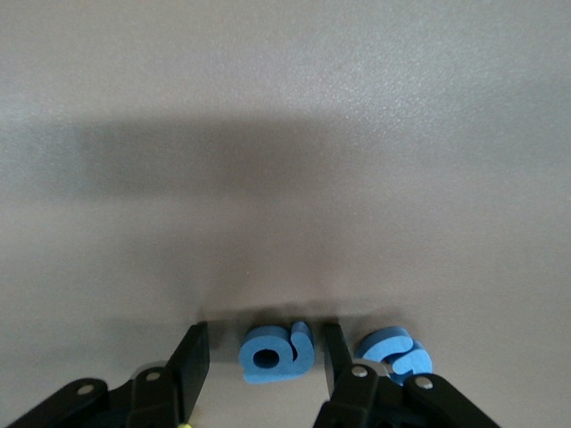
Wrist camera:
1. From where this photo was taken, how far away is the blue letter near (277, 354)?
153mm.
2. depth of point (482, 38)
123mm.
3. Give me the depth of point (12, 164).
136mm.
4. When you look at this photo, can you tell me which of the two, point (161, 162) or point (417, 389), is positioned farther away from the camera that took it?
Point (161, 162).
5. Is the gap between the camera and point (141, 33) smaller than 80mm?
No.
